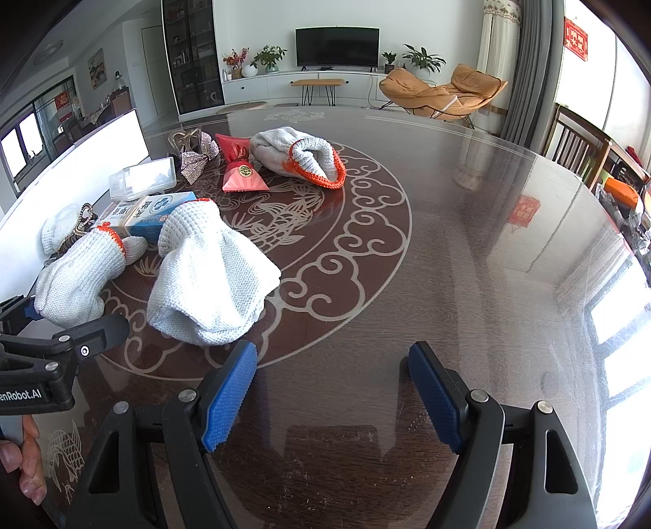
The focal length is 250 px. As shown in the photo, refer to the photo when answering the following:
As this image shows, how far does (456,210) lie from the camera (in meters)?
0.210

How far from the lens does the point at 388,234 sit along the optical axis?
0.188 meters

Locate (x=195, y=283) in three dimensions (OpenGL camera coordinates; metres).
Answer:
(-0.063, -0.002, -0.106)

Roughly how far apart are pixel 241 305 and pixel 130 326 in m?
0.105

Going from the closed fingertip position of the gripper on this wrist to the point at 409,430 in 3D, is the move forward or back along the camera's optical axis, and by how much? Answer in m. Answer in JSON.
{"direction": "back", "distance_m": 0.026}

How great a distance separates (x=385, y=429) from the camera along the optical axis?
10.4 centimetres

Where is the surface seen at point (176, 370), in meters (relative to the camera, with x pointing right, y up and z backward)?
(-0.090, -0.054, -0.121)

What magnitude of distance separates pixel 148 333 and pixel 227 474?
10.5 cm

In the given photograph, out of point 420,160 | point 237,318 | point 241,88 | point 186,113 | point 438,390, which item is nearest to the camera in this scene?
point 438,390

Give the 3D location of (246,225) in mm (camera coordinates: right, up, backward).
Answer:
(-68, 44, -196)

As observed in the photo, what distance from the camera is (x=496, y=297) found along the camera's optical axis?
0.491 ft

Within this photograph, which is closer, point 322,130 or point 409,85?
point 322,130

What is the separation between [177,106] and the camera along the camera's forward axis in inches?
97.58

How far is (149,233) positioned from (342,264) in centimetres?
16.1

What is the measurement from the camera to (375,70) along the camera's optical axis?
2.061 meters

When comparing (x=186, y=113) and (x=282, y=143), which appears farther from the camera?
(x=186, y=113)

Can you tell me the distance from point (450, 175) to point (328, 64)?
3003 millimetres

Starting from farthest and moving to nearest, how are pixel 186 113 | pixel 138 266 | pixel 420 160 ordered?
pixel 186 113 > pixel 420 160 > pixel 138 266

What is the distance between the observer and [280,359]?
0.129 meters

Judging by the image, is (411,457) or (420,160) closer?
(411,457)

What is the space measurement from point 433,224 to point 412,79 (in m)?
2.111

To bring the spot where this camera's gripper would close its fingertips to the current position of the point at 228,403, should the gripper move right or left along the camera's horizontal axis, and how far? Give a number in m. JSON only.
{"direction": "left", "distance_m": 0.040}

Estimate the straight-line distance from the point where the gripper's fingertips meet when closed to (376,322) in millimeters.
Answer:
31

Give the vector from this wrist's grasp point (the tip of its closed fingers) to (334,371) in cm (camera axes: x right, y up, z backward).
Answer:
(0.2, -1.2, 0.5)

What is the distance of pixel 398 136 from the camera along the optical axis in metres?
0.329

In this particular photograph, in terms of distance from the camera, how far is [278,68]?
7.132 ft

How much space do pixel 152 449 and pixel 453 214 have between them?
0.290 m
